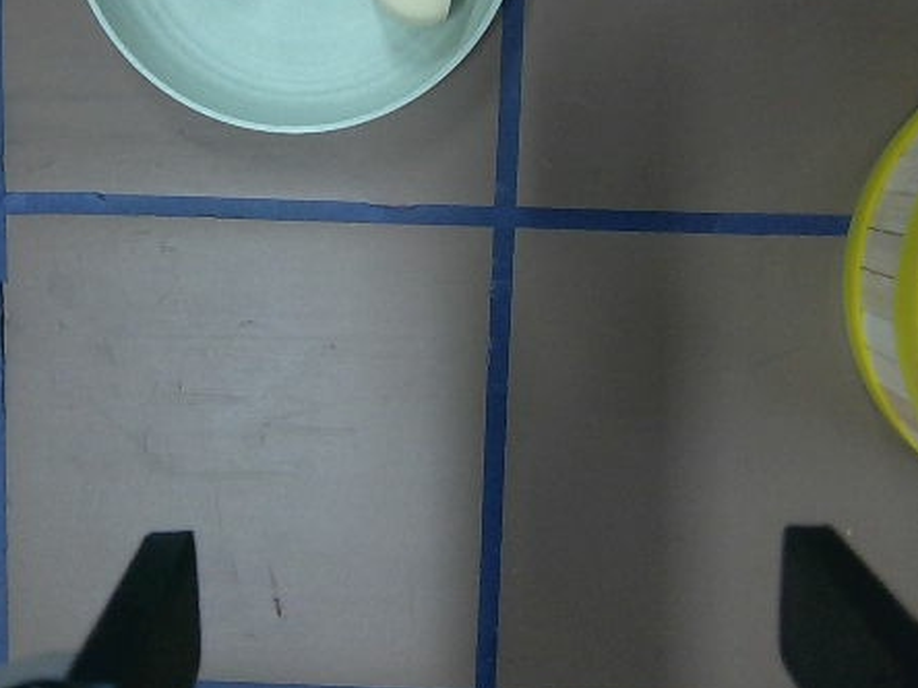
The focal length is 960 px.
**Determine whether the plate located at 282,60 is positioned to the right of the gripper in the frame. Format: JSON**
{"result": false}

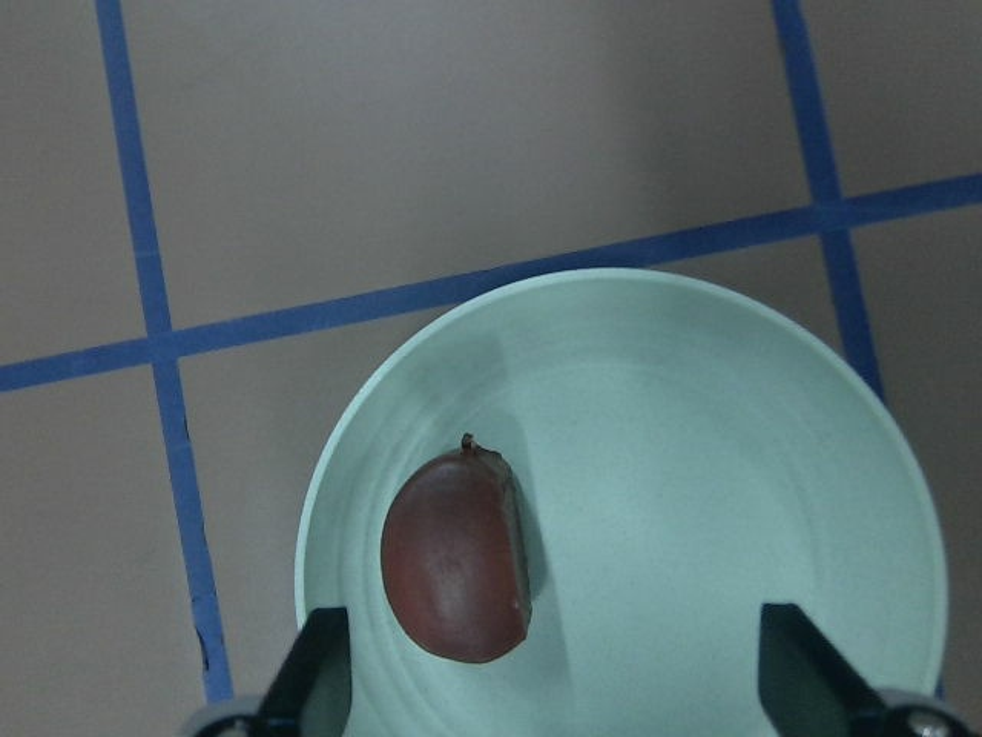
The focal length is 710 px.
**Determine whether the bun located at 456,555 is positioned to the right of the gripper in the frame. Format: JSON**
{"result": false}

